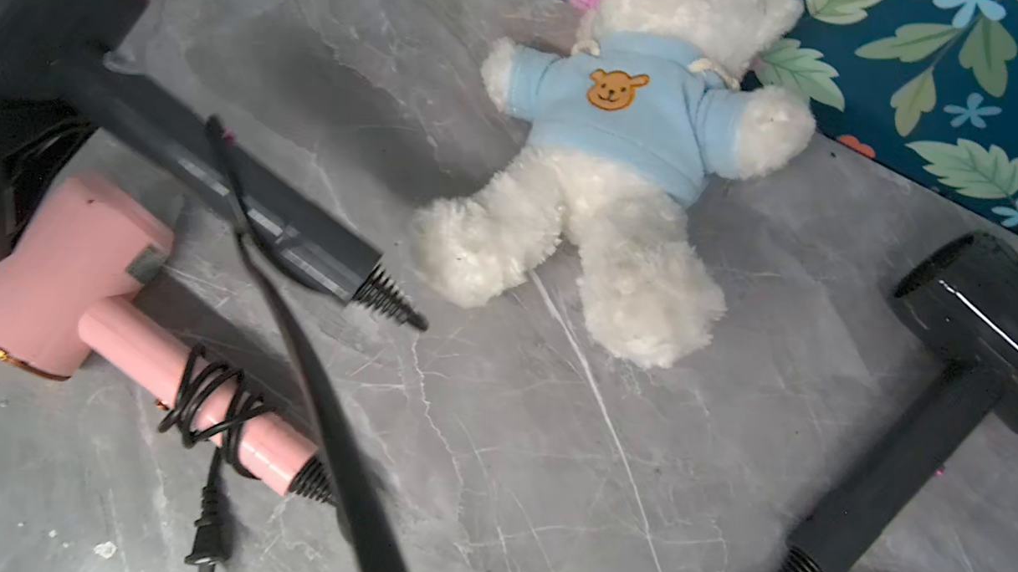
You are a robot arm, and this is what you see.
1. What's the camera depth reading for the pink hair dryer?
[A] 162 mm
[B] 339 mm
[C] 712 mm
[D] 77 mm
B
2. From the camera, how far is the handle at (882, 482)?
[A] 353 mm
[B] 89 mm
[C] 177 mm
A
3. What's the biggest dimension of the handle at (882, 482)?
[A] 162 mm
[B] 84 mm
A
